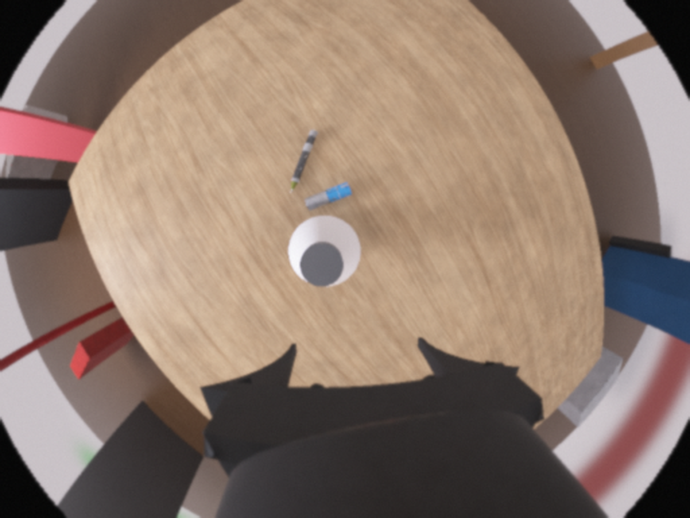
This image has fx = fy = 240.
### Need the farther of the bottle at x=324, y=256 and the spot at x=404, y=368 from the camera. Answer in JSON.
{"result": "spot at x=404, y=368"}

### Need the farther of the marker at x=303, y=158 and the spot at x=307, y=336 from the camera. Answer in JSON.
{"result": "spot at x=307, y=336"}

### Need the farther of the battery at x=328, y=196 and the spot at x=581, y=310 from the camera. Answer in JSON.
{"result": "spot at x=581, y=310"}

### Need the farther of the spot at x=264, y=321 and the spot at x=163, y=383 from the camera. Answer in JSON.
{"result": "spot at x=163, y=383"}

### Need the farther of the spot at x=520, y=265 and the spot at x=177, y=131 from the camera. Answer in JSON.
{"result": "spot at x=520, y=265"}

